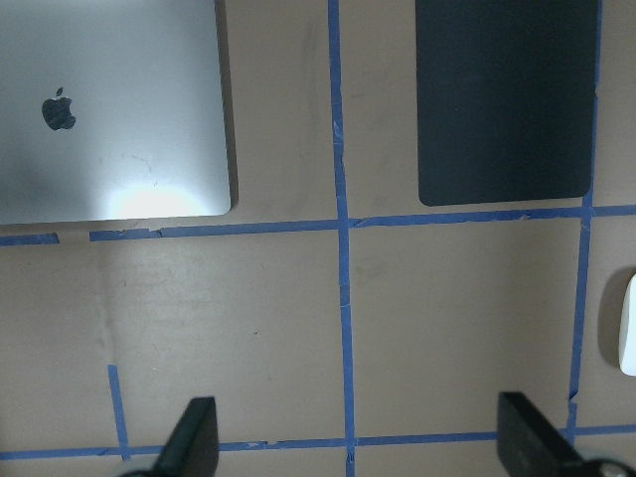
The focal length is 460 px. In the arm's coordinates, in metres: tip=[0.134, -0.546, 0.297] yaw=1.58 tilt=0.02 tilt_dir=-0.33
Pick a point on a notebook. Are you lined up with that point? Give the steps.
Notebook: at (110, 98)
Where the gripper would land: (335, 256)
Error right in the picture ~ -0.203 m
Error up in the picture ~ 0.154 m
Picture right, in the arm's axes = (cos(yaw), sin(yaw)) = (cos(1.58), sin(1.58)) = (-0.009, 1.000)
Picture up, in the arm's axes = (-sin(yaw), cos(yaw)) = (-1.000, -0.009)
Move = error right * picture right + error up * picture up = -0.203 * (-0.009, 1.000) + 0.154 * (-1.000, -0.009) = (-0.152, -0.204) m
Goal = tip + move = (0.134, -0.546) + (-0.152, -0.204) = (-0.018, -0.750) m
Distance to move = sqrt((-0.152)**2 + (-0.204)**2) = 0.254 m
Lined up (within 0.02 m)? 0.254 >= 0.02, so no
